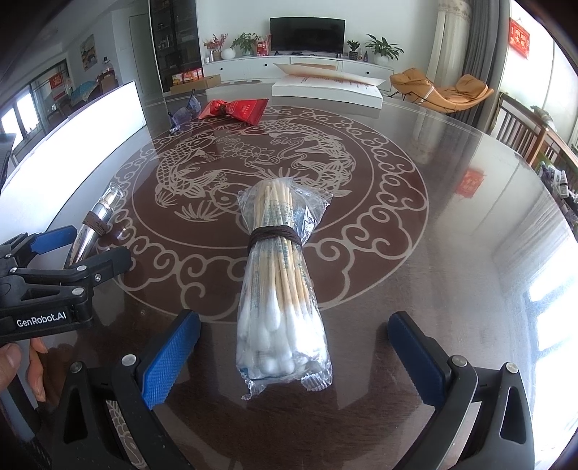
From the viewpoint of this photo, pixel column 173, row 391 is 0.088 meters away.
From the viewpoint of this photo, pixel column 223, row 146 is 0.225 meters away.
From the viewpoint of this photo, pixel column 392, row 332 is 0.102 meters away.
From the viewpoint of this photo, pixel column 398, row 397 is 0.087 meters away.
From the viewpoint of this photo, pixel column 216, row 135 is 0.245 meters away.
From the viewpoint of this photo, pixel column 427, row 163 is 0.215 meters away.
